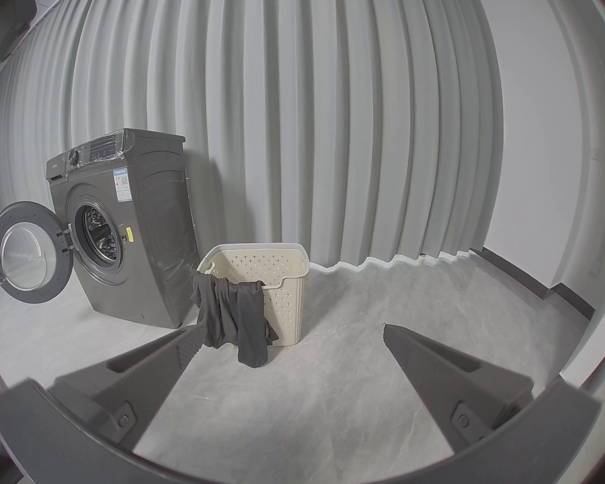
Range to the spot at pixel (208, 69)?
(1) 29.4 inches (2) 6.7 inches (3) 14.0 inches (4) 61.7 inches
(1)
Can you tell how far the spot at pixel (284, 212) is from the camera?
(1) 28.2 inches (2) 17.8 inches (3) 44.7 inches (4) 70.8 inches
(3)
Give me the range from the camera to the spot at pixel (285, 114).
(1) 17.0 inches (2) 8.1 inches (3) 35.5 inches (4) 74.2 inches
(3)
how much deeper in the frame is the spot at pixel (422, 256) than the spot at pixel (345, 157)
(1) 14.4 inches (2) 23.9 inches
(1)
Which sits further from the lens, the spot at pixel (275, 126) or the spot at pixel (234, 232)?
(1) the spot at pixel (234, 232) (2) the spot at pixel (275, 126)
(1)
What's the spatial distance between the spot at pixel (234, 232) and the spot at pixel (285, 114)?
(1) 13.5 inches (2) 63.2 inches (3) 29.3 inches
(3)
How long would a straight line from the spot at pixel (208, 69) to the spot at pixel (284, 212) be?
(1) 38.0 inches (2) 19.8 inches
(1)
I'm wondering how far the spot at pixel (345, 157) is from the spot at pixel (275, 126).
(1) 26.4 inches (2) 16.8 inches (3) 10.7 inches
(2)
